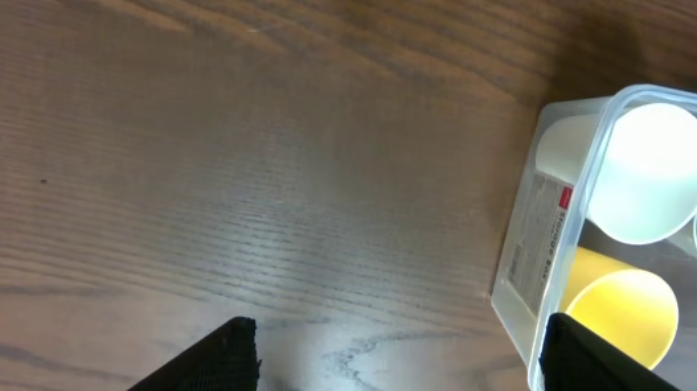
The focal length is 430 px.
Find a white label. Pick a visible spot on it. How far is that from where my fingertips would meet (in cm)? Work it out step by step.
Where the fingertips would meet: pixel (385, 337), depth ≈ 9.5 cm
White label: pixel (544, 206), depth ≈ 26.4 cm
Forward = object depth − fingertip depth = 26.4 − 9.5 = 16.9 cm
Right of the fingertips ≈ 9.6 cm
Down from the fingertips ≈ -2.1 cm
Distance = √(forward² + right² + down²) = √(16.9² + 9.6² + (-2.1)²) = 19.5 cm
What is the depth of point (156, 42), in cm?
26.5
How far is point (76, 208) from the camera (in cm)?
27.9
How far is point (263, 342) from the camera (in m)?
0.32
